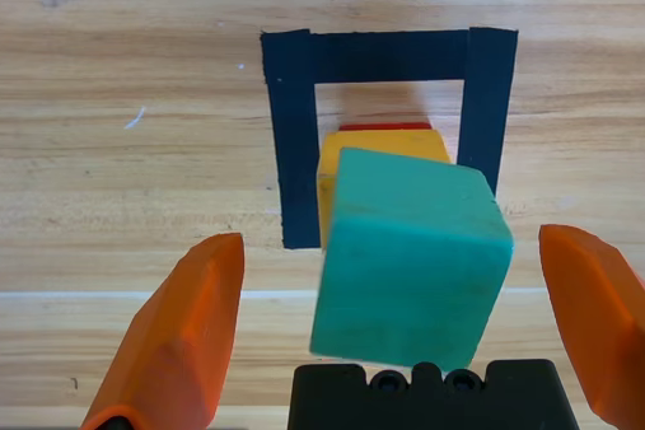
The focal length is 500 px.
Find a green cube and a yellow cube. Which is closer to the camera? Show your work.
Green cube: at (420, 241), depth ≈ 11.1 cm
Yellow cube: at (411, 143), depth ≈ 19.6 cm
Depths: 11.1 < 19.6
Closer to the camera: green cube
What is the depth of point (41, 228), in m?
0.25
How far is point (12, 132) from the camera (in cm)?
22.1
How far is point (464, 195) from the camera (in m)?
0.13
